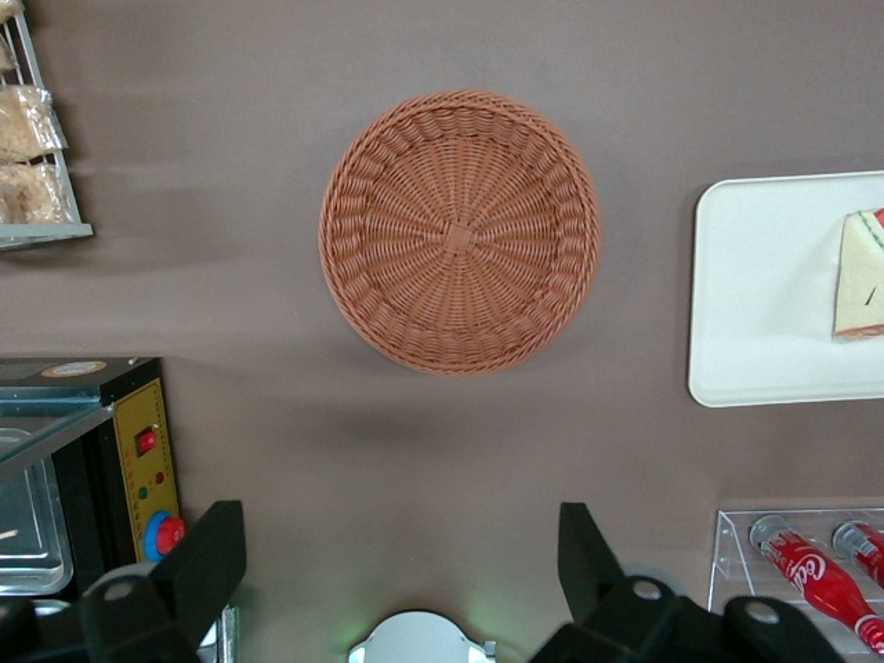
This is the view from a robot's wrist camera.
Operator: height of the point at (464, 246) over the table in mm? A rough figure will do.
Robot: 16 mm.
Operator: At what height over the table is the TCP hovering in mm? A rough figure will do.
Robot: 475 mm.
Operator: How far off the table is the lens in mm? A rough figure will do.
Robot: 622 mm.
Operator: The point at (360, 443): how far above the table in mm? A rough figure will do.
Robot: 0 mm.
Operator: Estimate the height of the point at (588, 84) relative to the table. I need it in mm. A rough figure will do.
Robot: 0 mm.
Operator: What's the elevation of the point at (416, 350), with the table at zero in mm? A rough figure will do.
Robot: 40 mm.
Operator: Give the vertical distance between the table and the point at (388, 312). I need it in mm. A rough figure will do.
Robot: 20 mm.
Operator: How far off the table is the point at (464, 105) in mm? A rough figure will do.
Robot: 54 mm.
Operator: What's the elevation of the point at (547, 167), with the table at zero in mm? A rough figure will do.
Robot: 30 mm.
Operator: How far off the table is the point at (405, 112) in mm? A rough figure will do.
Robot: 56 mm.
